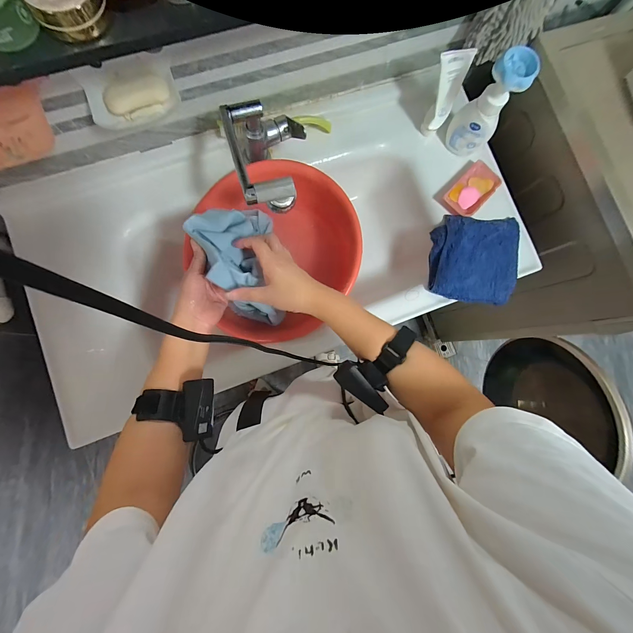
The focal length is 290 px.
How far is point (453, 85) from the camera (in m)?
0.562
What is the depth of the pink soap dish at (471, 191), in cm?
63.4
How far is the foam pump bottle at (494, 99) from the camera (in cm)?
56.5
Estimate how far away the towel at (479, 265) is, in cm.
62.8
